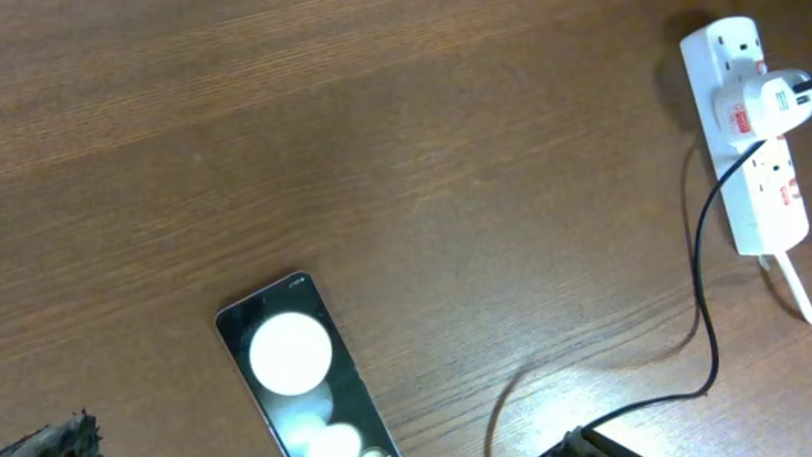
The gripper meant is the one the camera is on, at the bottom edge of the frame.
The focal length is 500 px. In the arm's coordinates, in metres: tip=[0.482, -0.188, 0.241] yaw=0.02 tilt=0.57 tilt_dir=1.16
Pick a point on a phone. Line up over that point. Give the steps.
Phone: at (277, 327)
Going straight down, the gripper lands at: (241, 347)
Gap right in the picture ~ 0.023 m
Gap up in the picture ~ 0.014 m
Picture right, in the arm's axes = (cos(yaw), sin(yaw)) = (cos(0.02), sin(0.02)) = (1.000, 0.020)
Picture up, in the arm's axes = (-sin(yaw), cos(yaw)) = (-0.020, 1.000)
Move = gap right * picture right + gap up * picture up = 0.023 * (1.000, 0.020) + 0.014 * (-0.020, 1.000) = (0.023, 0.014) m
Goal = tip + move = (0.482, -0.188) + (0.023, 0.014) = (0.505, -0.174) m
Length of the move = sqrt(0.023**2 + 0.014**2) = 0.027 m
Lined up already (within 0.02 m)? 0.027 >= 0.02, so no
